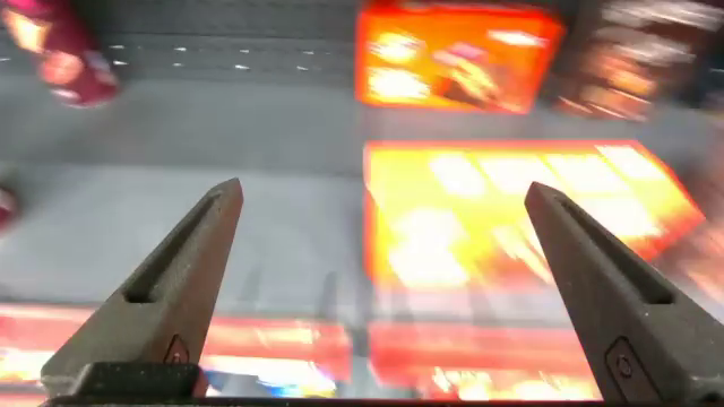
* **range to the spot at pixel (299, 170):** 0.379 m
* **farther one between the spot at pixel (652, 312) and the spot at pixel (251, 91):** the spot at pixel (251, 91)
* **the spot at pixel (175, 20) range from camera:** 0.411 m
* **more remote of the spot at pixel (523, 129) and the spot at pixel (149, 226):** the spot at pixel (523, 129)
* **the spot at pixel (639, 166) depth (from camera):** 0.277 m
